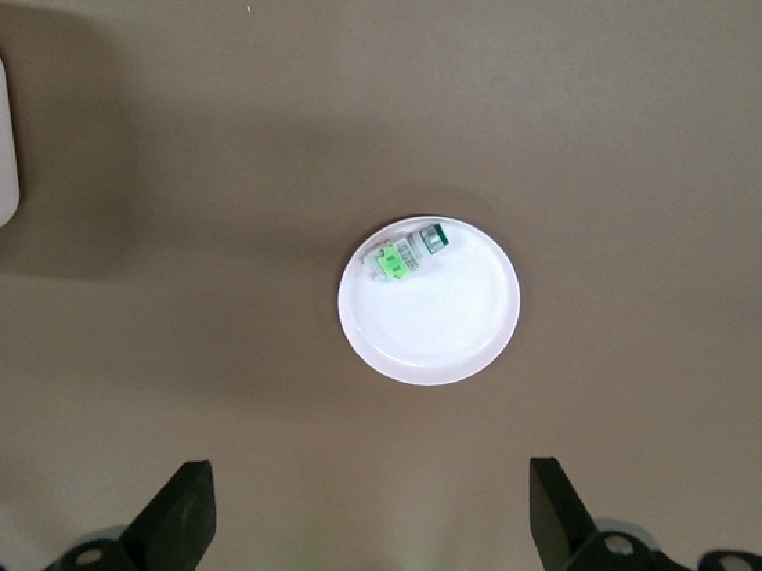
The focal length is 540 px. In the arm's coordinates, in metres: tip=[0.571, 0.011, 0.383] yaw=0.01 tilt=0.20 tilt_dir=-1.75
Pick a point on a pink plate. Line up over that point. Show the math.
Pink plate: pixel (429, 300)
Spot straight below the gripper: (405, 215)
Offset right in the picture: about 0.023 m
Offset up in the picture: about -0.089 m
Picture right, in the arm's axes = (cos(yaw), sin(yaw)) = (cos(0.01), sin(0.01)) = (1.000, 0.010)
Picture up, in the arm's axes = (-sin(yaw), cos(yaw)) = (-0.010, 1.000)
Move = offset right * picture right + offset up * picture up = 0.023 * (1.000, 0.010) + (-0.089) * (-0.010, 1.000) = (0.024, -0.089) m
Goal = tip + move = (0.571, 0.011) + (0.024, -0.089) = (0.595, -0.078) m
Distance to move = sqrt(0.024^2 + (-0.089)^2) = 0.092 m
Lined up already (within 0.02 m)? 0.092 >= 0.02, so no
